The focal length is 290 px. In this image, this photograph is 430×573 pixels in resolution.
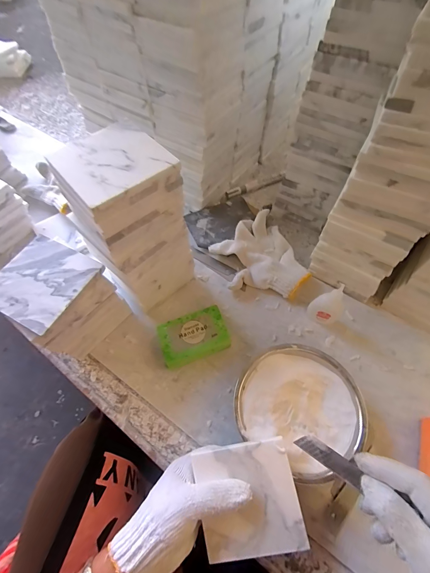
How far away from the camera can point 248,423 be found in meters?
0.342

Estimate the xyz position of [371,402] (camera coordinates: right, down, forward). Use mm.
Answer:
(205, 153, 384)

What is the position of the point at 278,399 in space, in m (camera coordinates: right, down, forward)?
(0.075, 0.134, 0.346)

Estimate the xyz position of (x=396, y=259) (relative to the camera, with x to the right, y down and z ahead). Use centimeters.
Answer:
(22.6, -3.4, 36.7)

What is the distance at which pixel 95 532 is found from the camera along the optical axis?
31.4 centimetres

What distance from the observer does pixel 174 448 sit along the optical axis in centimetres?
36.8

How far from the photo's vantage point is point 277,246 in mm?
496

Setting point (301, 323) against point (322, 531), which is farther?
point (301, 323)

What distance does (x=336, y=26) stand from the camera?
13.10 inches

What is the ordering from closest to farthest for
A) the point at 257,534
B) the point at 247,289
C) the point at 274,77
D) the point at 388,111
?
the point at 388,111 → the point at 257,534 → the point at 247,289 → the point at 274,77

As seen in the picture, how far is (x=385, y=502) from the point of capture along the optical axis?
0.246 m

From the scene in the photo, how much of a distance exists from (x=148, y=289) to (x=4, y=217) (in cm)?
29.5

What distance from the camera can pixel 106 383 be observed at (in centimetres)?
41.2

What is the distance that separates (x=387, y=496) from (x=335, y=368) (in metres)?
0.143

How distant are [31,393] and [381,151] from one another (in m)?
1.391

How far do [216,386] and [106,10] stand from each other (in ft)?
1.689

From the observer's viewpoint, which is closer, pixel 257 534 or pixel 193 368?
pixel 257 534

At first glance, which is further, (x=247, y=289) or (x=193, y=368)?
(x=247, y=289)

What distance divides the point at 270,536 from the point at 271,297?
0.960ft

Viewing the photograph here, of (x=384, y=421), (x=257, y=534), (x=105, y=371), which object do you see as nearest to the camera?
(x=257, y=534)

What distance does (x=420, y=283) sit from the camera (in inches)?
15.27

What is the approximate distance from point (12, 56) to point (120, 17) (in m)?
0.718

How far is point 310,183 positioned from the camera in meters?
0.490
